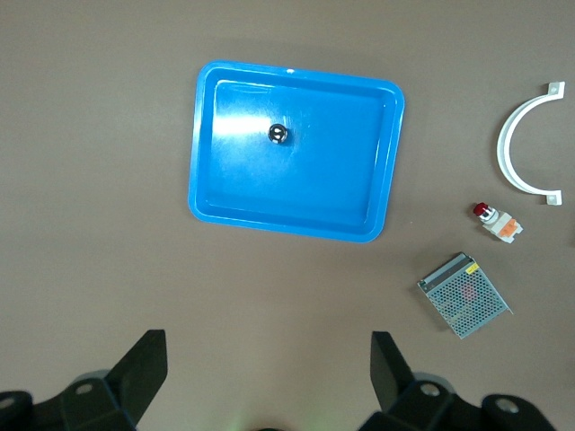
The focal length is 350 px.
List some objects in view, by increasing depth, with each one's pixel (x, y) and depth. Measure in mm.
white curved handle: [556, 89]; 547 mm
metal power supply: [459, 290]; 593 mm
blue plastic tray: [278, 149]; 597 mm

